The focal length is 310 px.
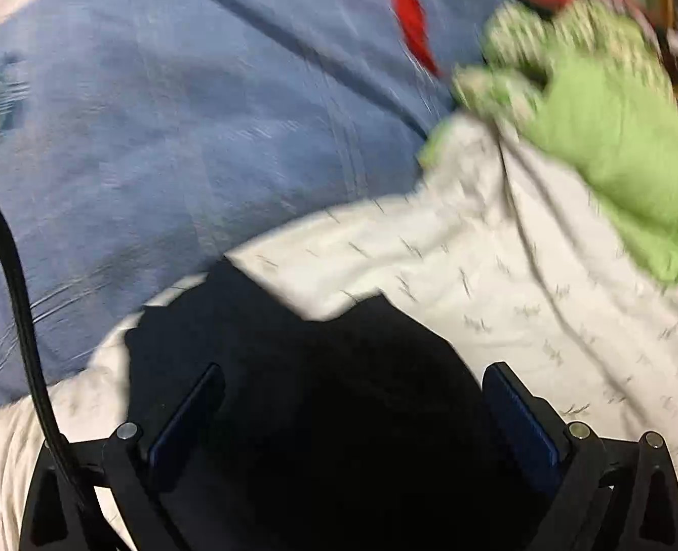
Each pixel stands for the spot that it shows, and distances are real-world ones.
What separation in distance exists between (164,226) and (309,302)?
0.154 metres

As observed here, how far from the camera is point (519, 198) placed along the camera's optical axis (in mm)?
276

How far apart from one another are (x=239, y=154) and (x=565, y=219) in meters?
0.317

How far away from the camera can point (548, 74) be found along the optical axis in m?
0.235

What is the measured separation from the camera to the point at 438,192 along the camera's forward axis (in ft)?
1.165

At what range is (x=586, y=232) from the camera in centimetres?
22.9

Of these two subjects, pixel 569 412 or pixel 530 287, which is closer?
pixel 569 412

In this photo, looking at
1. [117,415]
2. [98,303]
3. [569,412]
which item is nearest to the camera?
[569,412]

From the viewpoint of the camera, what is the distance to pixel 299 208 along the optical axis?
30.0 centimetres

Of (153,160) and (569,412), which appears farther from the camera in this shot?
(153,160)

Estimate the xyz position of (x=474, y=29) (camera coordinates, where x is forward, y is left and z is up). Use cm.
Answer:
(31.2, -18.9, 35.4)

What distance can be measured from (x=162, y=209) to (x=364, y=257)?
0.629 feet

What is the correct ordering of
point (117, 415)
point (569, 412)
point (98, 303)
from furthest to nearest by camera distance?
point (98, 303)
point (117, 415)
point (569, 412)

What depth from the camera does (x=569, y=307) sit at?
0.723 ft

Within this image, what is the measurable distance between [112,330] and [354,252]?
268 millimetres

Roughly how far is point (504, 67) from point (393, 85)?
0.592 feet

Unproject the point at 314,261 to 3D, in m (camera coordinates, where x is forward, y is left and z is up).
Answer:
(0.282, 0.022, 0.012)

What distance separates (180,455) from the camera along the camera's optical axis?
0.241 ft

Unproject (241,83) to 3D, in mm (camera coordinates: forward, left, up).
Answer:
(241, 92, 177)

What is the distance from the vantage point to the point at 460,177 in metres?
0.335

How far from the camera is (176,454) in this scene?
2.81 inches

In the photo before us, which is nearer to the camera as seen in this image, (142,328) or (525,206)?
(142,328)

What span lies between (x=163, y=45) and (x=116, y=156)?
113mm
